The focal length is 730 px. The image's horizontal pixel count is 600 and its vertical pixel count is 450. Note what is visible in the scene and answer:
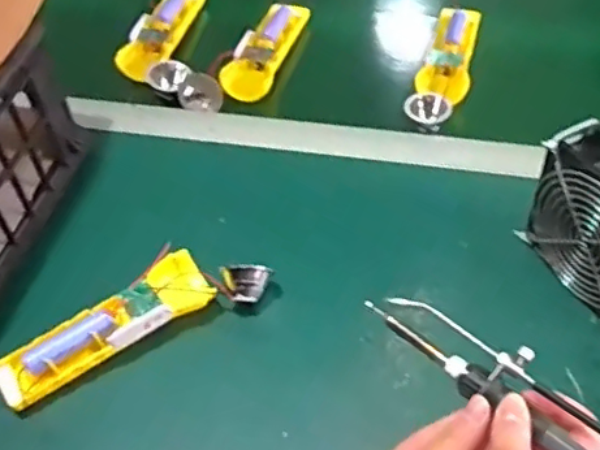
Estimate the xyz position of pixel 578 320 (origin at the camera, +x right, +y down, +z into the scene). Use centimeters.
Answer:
(21.8, 7.5, 55.2)

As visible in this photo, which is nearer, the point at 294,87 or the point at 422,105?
the point at 422,105

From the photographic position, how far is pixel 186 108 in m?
0.73

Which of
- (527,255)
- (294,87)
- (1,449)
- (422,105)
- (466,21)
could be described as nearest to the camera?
(1,449)

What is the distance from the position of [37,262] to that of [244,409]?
21.0cm

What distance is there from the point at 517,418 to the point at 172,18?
0.62 meters

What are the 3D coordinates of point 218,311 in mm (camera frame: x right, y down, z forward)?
(-63, 68, 581)

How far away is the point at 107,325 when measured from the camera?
0.55 m

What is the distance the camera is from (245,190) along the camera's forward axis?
64.0cm

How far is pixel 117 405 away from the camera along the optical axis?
1.823ft

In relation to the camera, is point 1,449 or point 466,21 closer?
point 1,449

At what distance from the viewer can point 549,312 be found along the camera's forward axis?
55.8 centimetres

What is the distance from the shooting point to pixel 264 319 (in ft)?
1.91

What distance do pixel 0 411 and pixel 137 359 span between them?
97 mm

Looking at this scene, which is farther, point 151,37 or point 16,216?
point 151,37

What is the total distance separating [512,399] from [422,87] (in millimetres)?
425

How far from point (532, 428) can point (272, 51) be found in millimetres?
534

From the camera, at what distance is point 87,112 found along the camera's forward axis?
72.3cm

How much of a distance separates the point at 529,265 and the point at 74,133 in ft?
1.41

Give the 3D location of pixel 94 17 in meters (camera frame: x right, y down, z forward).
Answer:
(-0.405, -0.413, 1.526)

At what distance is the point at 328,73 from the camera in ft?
5.06

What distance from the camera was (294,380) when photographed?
1.842 feet

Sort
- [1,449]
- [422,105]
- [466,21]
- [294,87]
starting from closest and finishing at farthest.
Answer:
[1,449], [422,105], [466,21], [294,87]
